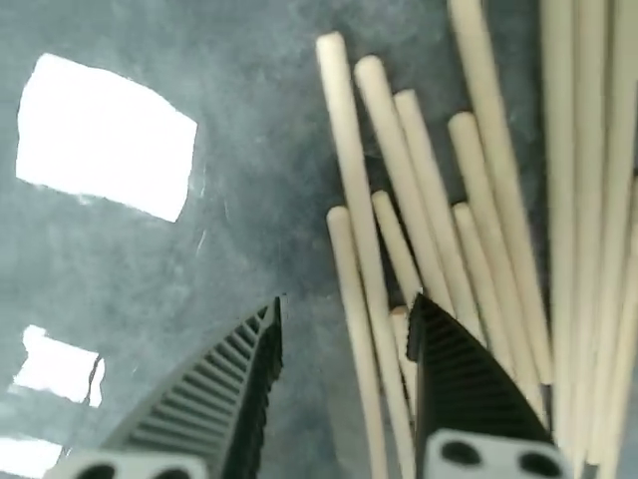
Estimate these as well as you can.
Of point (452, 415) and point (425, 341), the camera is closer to point (452, 415).
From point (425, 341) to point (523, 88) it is 0.06 m.
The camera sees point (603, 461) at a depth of 0.16 m.
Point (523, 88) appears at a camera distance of 0.10 m.
